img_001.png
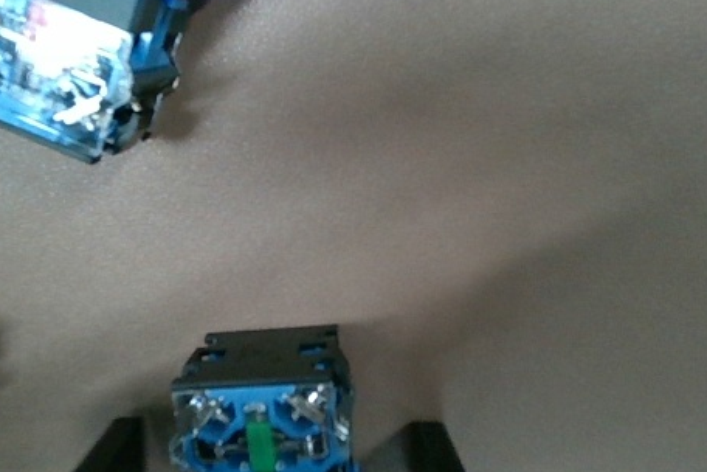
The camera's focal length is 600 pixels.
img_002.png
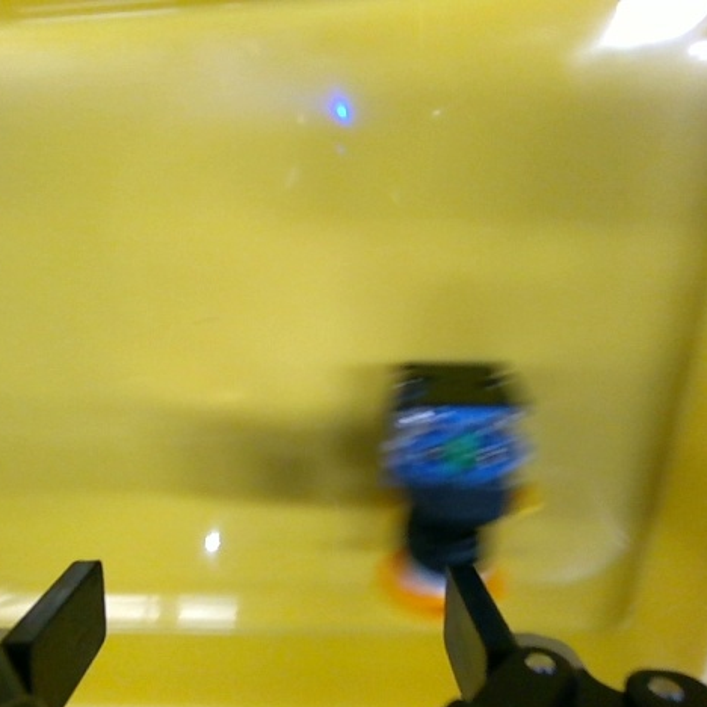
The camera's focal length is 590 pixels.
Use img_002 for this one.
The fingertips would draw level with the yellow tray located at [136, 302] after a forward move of 0.022 m.
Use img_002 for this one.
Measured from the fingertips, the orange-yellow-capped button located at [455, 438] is 0.062 m away.
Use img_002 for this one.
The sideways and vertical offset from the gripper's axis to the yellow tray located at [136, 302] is 0.044 m to the left and 0.076 m up.
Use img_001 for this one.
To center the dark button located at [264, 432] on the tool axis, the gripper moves 0.001 m to the left and 0.025 m up.
